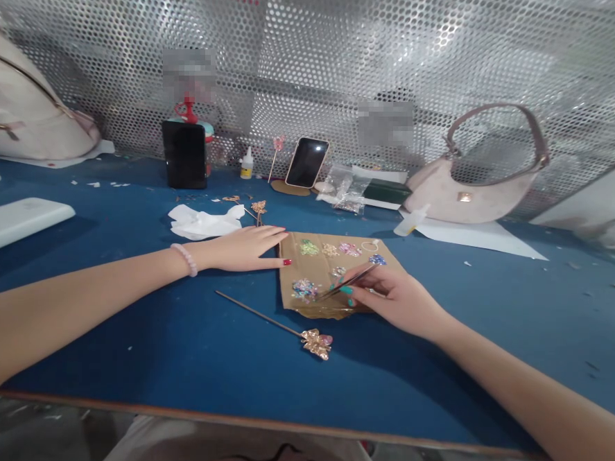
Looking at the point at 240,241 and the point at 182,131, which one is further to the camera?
the point at 182,131

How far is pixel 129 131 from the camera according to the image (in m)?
1.646

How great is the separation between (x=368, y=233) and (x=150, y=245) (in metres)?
0.391

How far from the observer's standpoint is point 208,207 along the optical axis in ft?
1.324

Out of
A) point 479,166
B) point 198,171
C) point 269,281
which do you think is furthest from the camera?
point 479,166

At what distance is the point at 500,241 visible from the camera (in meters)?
0.588

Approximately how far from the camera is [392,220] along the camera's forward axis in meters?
0.545

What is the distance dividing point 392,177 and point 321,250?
0.357 metres

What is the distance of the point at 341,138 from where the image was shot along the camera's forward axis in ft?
4.310

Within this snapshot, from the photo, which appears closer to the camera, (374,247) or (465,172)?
(374,247)

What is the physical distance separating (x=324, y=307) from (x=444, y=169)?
486mm

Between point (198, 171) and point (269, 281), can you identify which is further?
point (198, 171)

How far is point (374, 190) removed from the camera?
55.0cm

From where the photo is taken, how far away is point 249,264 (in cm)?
27.3

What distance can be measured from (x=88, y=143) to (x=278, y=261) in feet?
2.045

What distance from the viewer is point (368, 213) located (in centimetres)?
54.1

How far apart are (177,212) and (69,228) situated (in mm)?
149

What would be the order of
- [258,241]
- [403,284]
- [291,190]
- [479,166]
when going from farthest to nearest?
1. [479,166]
2. [291,190]
3. [258,241]
4. [403,284]

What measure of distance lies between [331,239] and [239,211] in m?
0.175

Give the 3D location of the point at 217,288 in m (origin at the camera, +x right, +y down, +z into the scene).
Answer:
(-0.109, 0.095, 0.252)

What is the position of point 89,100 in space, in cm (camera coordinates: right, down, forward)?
(-181.8, -146.2, 157.2)

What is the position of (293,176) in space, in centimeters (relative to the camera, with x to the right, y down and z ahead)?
(-6.5, -32.3, 98.4)

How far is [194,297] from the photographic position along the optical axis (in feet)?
0.765
